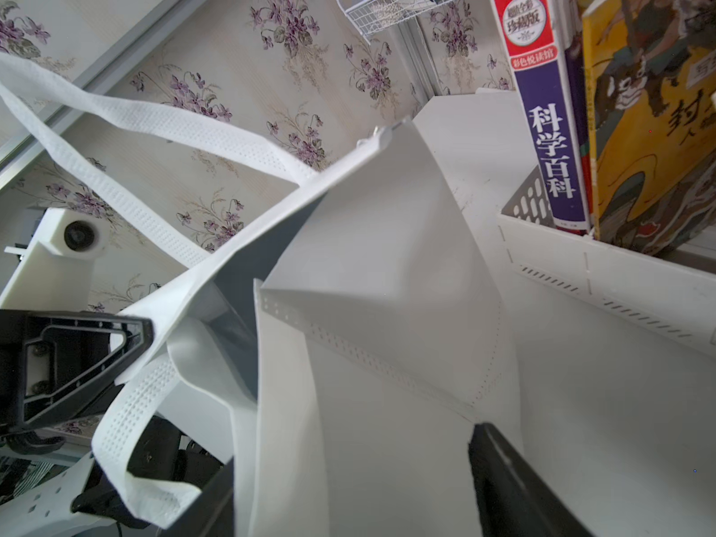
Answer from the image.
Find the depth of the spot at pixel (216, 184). Approximately 58.5cm.
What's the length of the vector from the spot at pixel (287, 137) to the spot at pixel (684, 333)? Approximately 63.2cm.
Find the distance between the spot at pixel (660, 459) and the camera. Approximately 19.8cm.
